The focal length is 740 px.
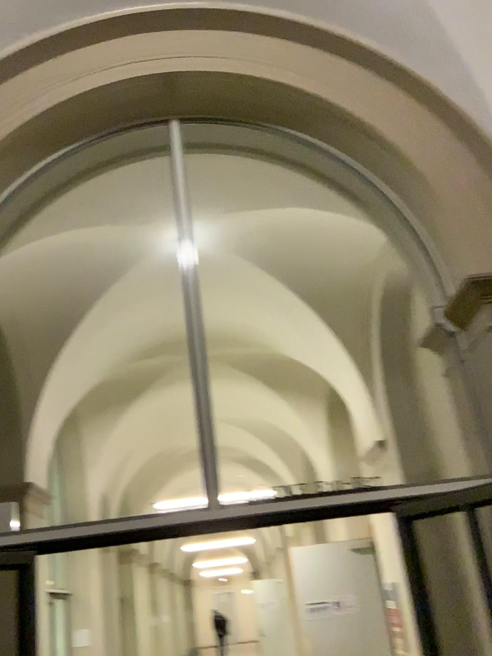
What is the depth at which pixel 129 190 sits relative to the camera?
14.9 ft

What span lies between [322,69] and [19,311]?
2279 millimetres

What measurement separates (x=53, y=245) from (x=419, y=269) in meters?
2.23

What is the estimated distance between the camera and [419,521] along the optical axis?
3100 mm

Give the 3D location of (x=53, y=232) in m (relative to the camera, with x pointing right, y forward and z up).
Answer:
(-1.17, 4.42, 0.58)

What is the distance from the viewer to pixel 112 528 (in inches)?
131

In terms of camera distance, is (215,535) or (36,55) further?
(36,55)

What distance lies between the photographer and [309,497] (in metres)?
3.38

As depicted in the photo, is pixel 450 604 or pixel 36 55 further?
pixel 36 55

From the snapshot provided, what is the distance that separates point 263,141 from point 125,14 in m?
1.13

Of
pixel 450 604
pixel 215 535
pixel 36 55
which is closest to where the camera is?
pixel 450 604

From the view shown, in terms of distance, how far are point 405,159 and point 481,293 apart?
2.67ft

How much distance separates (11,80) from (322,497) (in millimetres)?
2589

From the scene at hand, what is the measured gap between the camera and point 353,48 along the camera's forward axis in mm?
3755

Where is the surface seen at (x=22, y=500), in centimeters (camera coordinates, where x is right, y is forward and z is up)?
(-106, 350, -81)

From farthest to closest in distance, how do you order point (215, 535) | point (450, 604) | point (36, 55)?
point (36, 55) > point (215, 535) > point (450, 604)

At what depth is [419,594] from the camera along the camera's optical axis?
320cm

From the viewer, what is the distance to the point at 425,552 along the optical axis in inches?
124

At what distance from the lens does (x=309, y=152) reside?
4376 mm

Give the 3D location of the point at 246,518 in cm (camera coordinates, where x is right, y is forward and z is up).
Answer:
(0, 338, -85)

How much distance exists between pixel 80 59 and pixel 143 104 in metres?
0.40

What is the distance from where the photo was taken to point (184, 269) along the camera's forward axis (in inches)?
149
